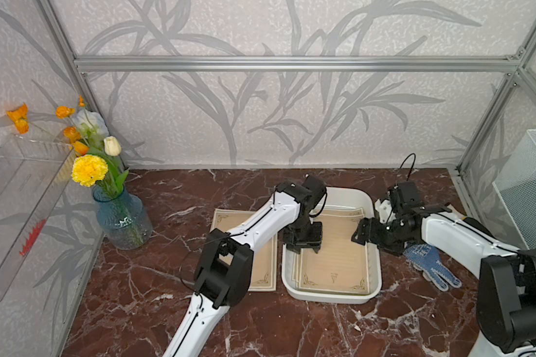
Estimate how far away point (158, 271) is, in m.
0.985
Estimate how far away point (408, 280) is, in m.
0.970
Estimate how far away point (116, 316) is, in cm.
90.5
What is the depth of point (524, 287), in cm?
54.5
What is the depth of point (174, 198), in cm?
114.9
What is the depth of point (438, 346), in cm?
85.9
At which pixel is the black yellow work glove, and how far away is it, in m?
(471, 221), 1.068 m
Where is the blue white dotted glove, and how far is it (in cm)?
(422, 258), 99.0 cm
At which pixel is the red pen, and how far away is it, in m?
(36, 230), 0.683 m
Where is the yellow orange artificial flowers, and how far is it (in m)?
(97, 163), 0.790 m
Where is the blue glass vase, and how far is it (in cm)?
(124, 222), 94.6 cm
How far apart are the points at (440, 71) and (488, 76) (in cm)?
13.7
